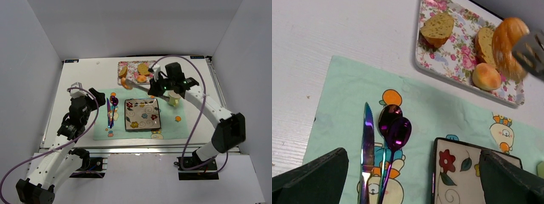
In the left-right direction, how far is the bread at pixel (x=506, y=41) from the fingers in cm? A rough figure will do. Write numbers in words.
Right by twelve centimetres.

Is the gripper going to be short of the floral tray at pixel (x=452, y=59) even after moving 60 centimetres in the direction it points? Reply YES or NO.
NO.

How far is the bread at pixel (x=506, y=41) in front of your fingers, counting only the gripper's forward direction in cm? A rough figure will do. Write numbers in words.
Twenty-one centimetres.

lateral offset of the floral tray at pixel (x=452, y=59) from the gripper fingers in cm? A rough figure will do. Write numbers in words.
Right by seven centimetres.

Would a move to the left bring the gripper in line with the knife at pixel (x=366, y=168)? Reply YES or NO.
YES.

